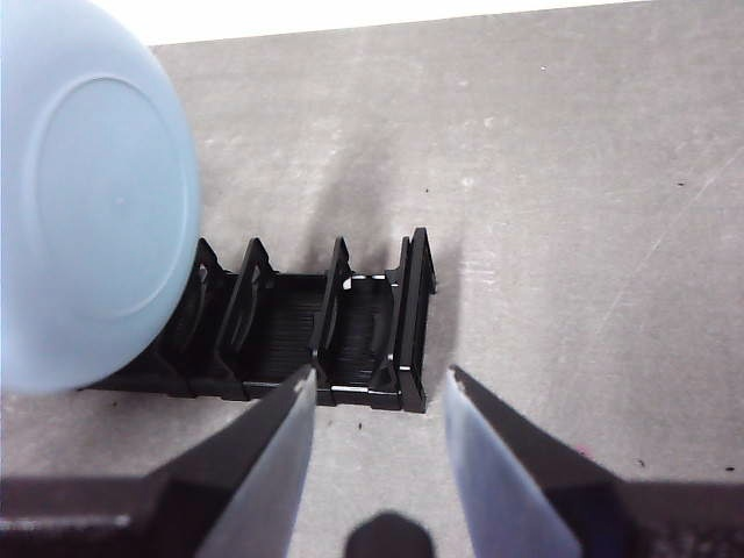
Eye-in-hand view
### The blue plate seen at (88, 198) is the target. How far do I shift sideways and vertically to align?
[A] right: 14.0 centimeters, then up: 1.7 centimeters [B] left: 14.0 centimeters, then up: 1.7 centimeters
[B] left: 14.0 centimeters, then up: 1.7 centimeters

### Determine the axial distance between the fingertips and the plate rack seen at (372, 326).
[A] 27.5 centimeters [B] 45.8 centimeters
[A] 27.5 centimeters

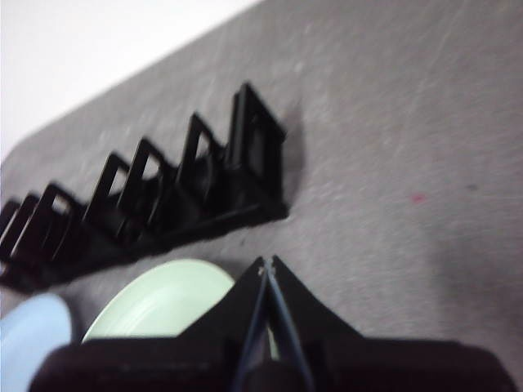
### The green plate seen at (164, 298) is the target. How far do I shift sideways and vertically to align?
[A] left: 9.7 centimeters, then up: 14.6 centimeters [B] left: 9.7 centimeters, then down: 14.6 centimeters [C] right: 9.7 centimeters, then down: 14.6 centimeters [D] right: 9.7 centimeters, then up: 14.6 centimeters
[B] left: 9.7 centimeters, then down: 14.6 centimeters

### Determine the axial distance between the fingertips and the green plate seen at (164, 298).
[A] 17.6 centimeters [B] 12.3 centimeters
[A] 17.6 centimeters

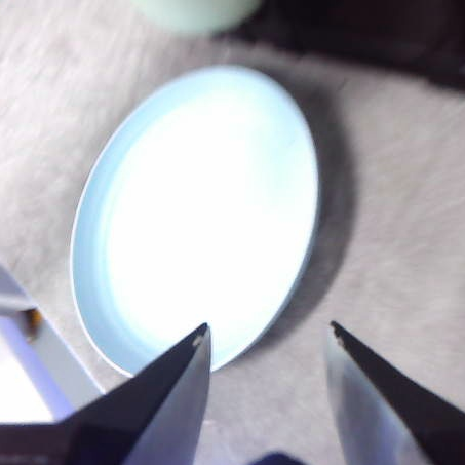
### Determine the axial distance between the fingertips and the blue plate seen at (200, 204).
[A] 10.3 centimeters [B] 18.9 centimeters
[B] 18.9 centimeters

